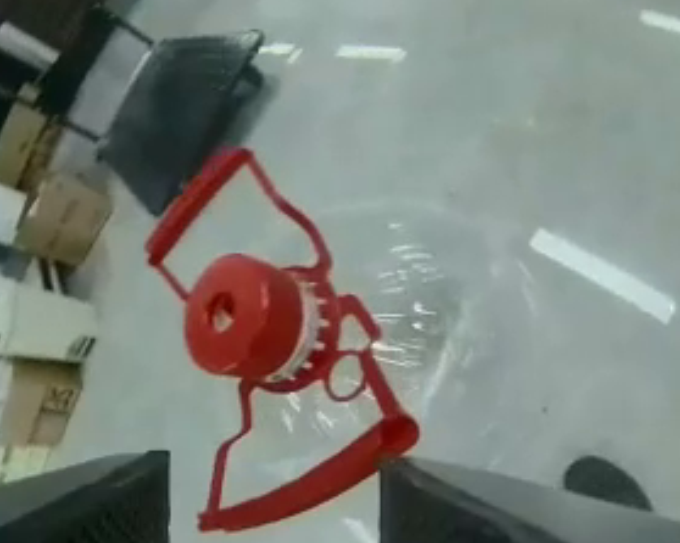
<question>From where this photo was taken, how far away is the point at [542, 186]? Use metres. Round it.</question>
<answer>0.60 m.</answer>
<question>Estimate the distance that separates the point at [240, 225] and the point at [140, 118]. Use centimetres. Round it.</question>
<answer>70 cm.</answer>
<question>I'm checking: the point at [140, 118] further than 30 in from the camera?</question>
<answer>Yes.</answer>
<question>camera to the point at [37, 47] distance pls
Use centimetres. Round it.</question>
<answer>229 cm.</answer>
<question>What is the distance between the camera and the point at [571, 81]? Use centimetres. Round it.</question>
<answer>62 cm.</answer>
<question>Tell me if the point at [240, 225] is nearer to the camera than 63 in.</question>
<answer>Yes.</answer>
